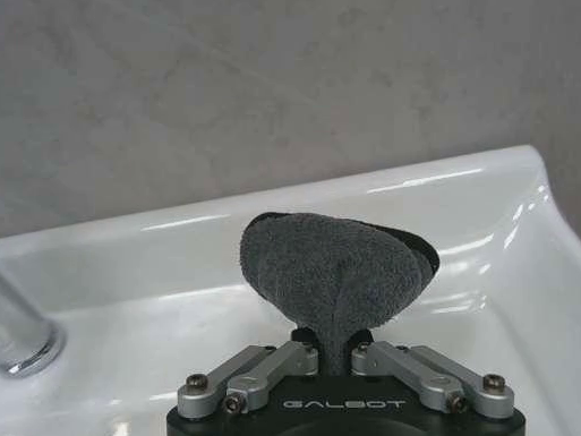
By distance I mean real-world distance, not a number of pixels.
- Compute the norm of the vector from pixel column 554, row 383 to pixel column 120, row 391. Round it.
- The distance separating pixel column 554, row 383 and pixel column 120, row 391 is roughly 11in.
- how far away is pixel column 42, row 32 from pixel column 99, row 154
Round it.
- The real-world distance between pixel column 99, row 154 and pixel column 42, row 32 is approximately 3in.
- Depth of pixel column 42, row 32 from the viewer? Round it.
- The distance from the camera to pixel column 42, row 32 is 11in.
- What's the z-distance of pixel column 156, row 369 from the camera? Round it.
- Pixel column 156, row 369 sits 13in from the camera.
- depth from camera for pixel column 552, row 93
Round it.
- The estimated depth of pixel column 552, row 93 from the camera is 12in.
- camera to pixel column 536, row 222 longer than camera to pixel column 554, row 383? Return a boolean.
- True
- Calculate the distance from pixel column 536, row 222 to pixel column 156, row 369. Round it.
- The straight-line distance between pixel column 536, row 222 and pixel column 156, row 369 is 11in.
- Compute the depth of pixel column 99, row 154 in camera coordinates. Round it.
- In this image, the depth of pixel column 99, row 154 is roughly 13in.
